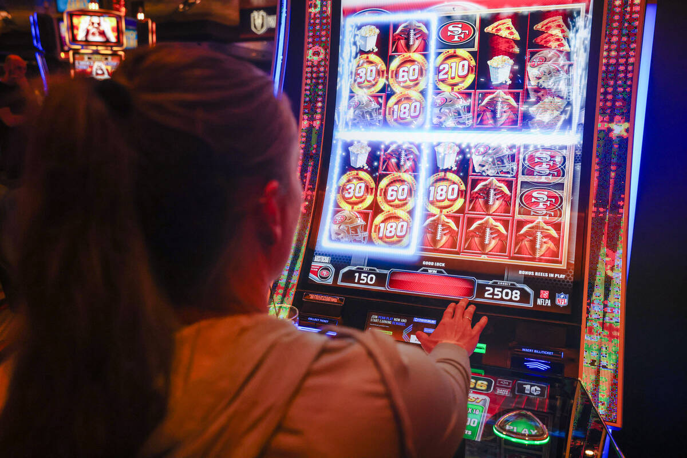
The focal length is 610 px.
[INFO] the green play button at (521, 429) depth from viewpoint: 1.00 m
[INFO] depth of the point at (403, 161): 1.45 m
[INFO] camera range to the point at (434, 150): 1.43 m
[INFO] the point at (382, 125) z distance from camera: 1.48 m
[INFO] the point at (591, 159) observed depth: 1.28 m
[INFO] the point at (434, 150) ↔ the green play button at (521, 429) distance: 0.67 m
